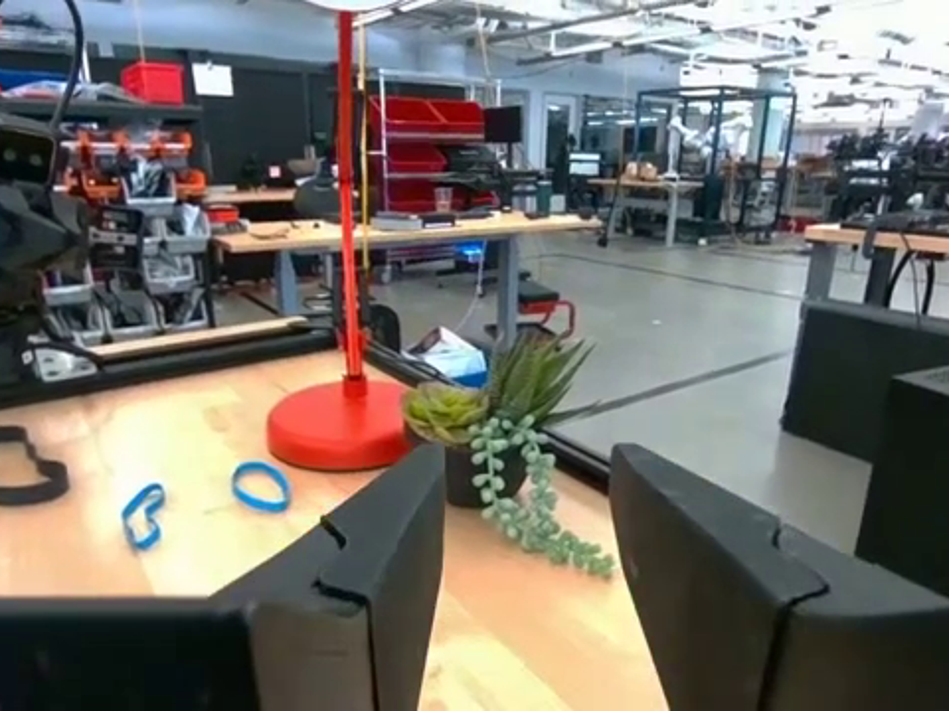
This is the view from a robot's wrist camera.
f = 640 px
Query: How far ahead, along the approach direction, is the plant at column 445, row 407 from the gripper fingers, in mm? A rough figure will do.
Result: 311 millimetres
Query: Is the plant at column 445, row 407 further left than the gripper is? (yes/no)
Result: yes
